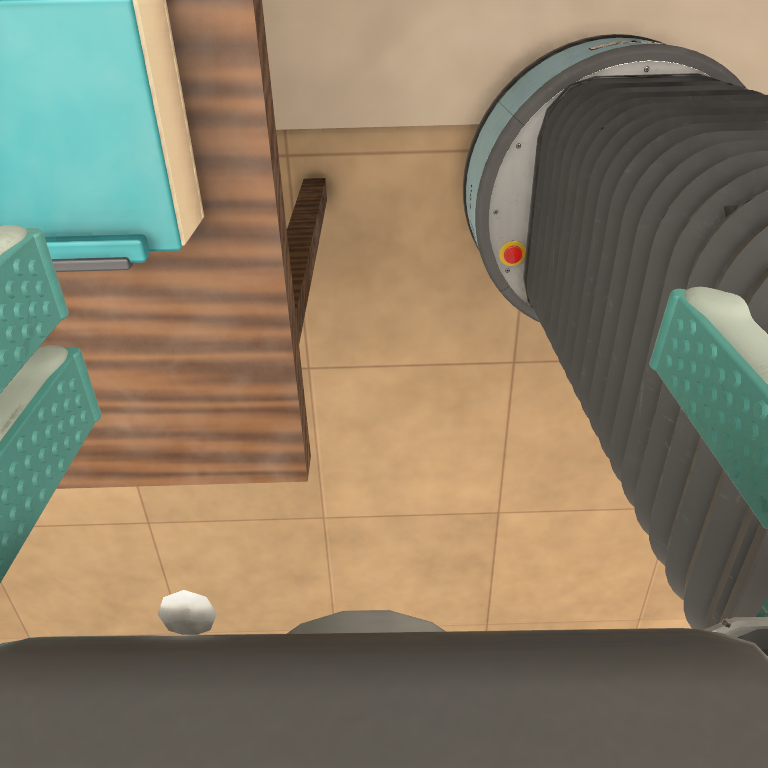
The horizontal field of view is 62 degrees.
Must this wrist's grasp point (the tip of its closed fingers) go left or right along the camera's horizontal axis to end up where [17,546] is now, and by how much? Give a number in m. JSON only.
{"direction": "left", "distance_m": 0.061}

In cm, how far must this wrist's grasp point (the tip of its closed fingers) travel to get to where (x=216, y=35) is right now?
37.6

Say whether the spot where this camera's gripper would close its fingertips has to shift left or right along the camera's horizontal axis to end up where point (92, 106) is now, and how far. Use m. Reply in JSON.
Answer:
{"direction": "left", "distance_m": 0.169}

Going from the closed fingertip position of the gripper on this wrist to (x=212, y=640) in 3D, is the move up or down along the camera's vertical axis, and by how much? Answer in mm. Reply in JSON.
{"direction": "down", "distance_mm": 21}

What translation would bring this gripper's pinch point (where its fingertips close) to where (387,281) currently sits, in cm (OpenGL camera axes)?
(1.1, 21.9, -129.9)

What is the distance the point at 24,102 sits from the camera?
0.373 metres

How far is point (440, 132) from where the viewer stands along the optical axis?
1262 mm

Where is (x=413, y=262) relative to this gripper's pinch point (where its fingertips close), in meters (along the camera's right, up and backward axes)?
(0.068, 0.257, -1.276)

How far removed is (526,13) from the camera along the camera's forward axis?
1.147m

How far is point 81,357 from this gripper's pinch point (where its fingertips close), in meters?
0.060

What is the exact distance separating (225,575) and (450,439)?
834 mm

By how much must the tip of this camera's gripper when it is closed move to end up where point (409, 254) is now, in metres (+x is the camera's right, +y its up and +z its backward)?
(0.059, 0.273, -1.266)

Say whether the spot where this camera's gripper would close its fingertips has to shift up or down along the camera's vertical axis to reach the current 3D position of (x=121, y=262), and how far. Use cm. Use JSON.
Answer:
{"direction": "up", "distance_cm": 6.6}

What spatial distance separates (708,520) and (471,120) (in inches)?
37.56

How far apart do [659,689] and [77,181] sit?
449 millimetres

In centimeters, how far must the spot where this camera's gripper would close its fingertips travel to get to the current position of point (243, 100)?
37.2

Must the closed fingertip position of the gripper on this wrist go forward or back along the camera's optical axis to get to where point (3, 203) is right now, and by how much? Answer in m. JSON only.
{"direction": "forward", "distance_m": 0.273}

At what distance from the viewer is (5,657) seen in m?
0.022

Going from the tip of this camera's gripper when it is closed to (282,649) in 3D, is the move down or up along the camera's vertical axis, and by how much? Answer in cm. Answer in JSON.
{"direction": "down", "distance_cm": 2.1}

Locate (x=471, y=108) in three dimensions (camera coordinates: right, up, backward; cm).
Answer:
(16.9, 53.3, -123.2)
